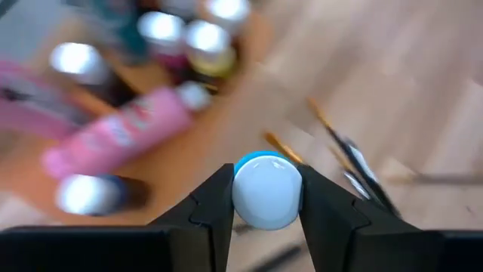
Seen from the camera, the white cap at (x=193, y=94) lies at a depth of 10.0 inches.
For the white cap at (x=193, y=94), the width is 1.1 inches.
